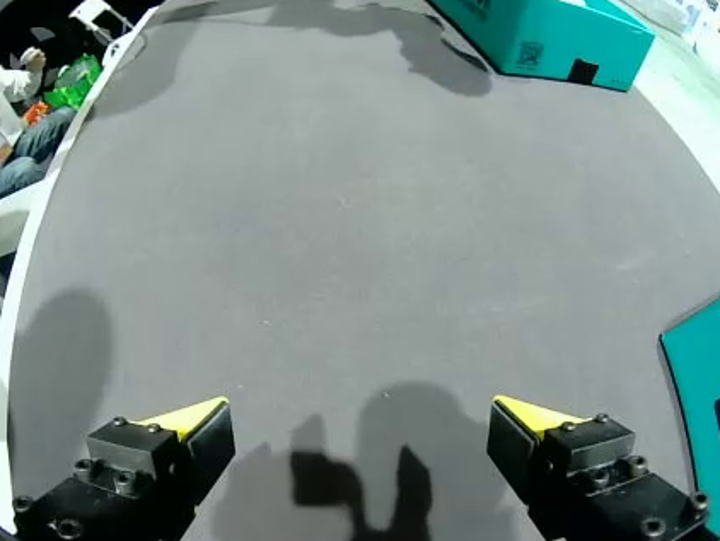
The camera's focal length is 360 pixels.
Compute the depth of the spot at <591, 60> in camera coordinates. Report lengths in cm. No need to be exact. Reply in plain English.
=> The distance between the lens and the spot at <591, 60> is 41 centimeters.
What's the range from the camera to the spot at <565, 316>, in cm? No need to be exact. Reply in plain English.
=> Measured from the camera, the spot at <565, 316> is 26 centimeters away.
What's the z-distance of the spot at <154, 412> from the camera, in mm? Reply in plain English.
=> Seen from the camera, the spot at <154, 412> lies at a depth of 215 millimeters.
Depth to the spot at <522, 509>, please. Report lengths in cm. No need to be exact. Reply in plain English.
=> Along the camera's viewing axis, the spot at <522, 509> is 19 centimeters out.
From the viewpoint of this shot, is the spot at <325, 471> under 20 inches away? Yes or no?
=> yes
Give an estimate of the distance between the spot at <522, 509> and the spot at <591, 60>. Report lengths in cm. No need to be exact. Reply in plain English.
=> The spot at <591, 60> lies at a distance from the spot at <522, 509> of about 60 centimeters.
